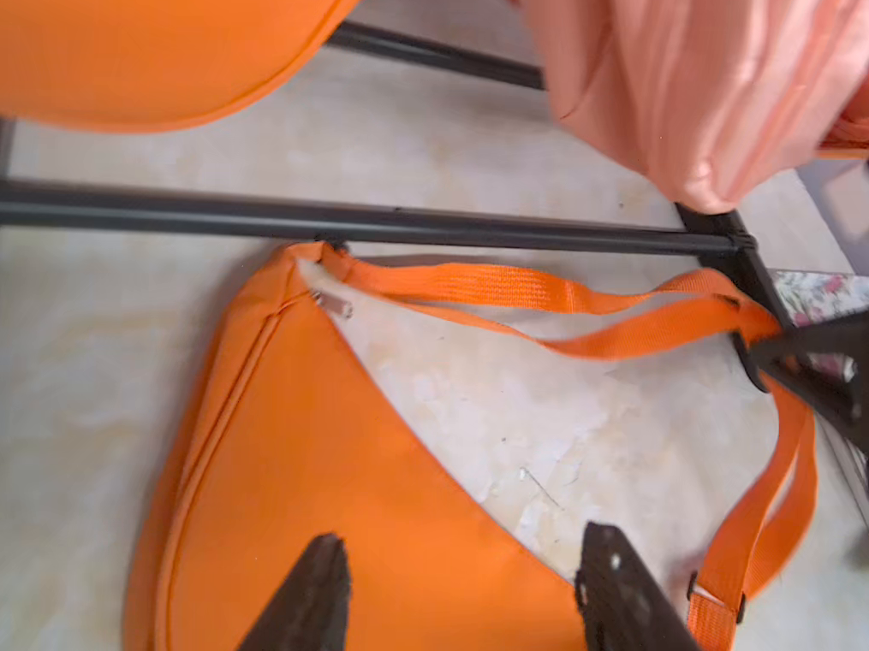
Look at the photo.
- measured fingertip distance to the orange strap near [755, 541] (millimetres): 372
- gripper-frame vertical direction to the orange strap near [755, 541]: down
